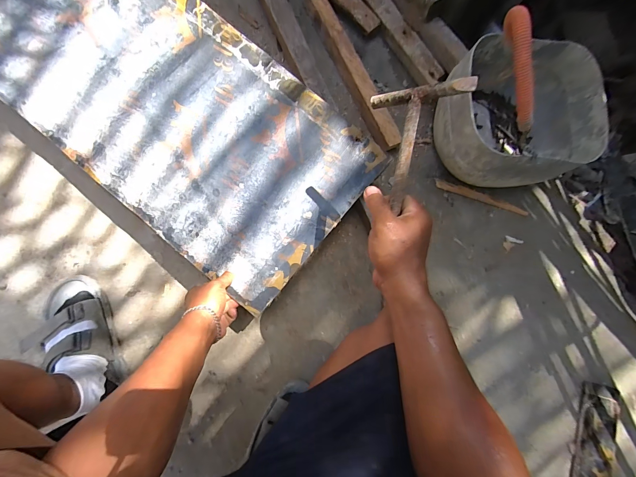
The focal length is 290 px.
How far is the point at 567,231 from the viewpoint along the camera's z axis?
77.3 cm

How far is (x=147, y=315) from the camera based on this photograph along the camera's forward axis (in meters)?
0.606

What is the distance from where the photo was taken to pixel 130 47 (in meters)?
0.566

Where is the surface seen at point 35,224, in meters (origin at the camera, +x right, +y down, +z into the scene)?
(-0.593, -0.029, 0.606)

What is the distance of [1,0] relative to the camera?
0.560 meters

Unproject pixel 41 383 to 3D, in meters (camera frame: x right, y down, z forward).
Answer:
(-0.327, 0.171, 0.341)

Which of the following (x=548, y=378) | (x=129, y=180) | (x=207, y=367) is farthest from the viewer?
(x=548, y=378)

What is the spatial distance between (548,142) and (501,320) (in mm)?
452

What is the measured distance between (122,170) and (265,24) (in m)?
0.496

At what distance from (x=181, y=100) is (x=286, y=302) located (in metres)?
0.457

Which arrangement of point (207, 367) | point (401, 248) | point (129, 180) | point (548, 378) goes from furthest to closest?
point (548, 378), point (207, 367), point (129, 180), point (401, 248)

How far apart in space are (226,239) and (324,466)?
36.9 centimetres

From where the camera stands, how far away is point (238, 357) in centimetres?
61.4

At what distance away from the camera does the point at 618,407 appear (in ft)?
2.250

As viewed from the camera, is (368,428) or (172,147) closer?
(368,428)

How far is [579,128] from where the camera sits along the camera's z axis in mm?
644

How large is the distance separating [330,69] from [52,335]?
808mm

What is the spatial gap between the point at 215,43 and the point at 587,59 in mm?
786

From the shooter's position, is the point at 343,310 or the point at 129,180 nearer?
the point at 129,180

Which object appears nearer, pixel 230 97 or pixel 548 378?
pixel 230 97

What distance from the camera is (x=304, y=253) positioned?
1.732 ft

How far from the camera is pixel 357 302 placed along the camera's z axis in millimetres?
649

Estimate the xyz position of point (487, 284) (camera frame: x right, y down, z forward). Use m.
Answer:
(0.411, 0.111, 0.700)
